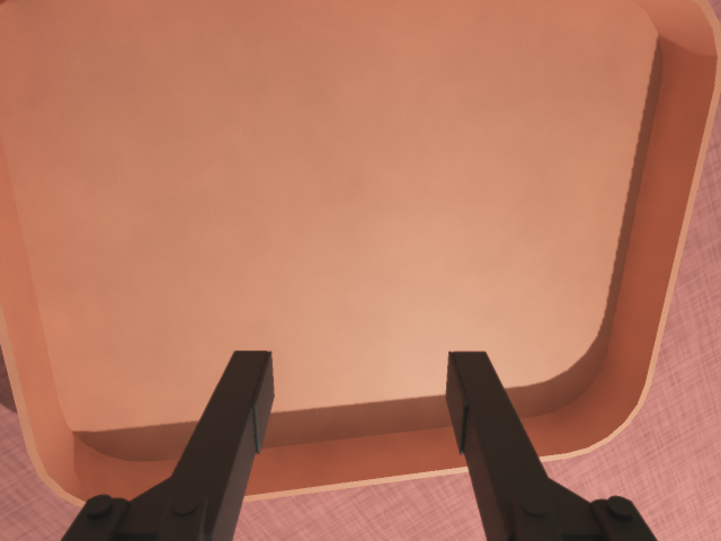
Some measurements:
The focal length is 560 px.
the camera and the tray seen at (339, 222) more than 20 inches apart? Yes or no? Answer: no
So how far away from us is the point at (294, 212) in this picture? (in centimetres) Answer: Around 24.8 centimetres.
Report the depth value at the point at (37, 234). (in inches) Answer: That's 9.1 inches.
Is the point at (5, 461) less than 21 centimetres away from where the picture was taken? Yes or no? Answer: no
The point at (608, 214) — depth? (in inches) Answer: About 11.1 inches from the camera.
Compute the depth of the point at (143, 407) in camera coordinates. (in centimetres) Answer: Roughly 26.8 centimetres.
